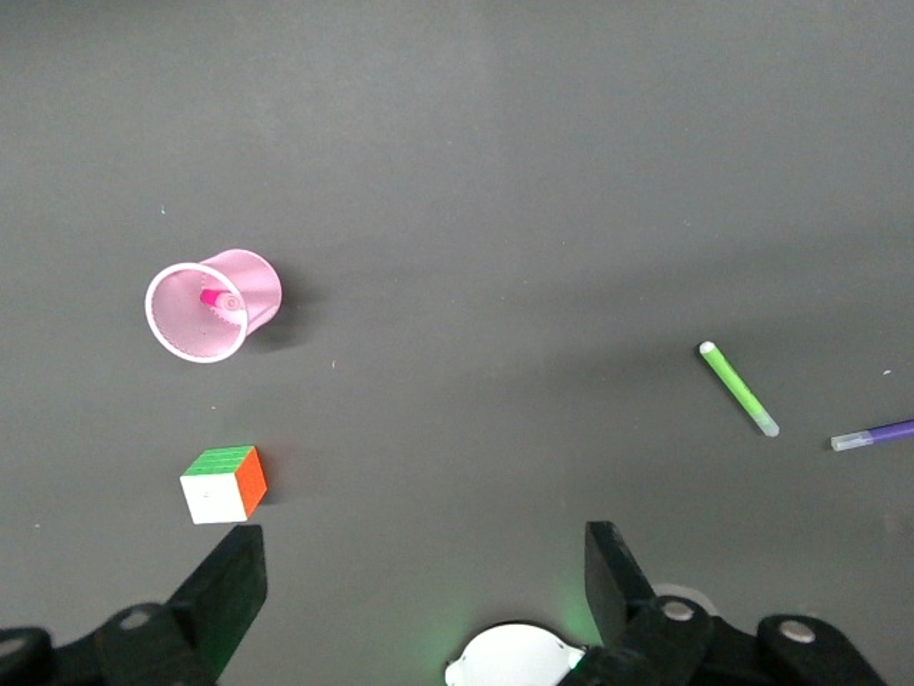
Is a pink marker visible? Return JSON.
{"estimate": true}

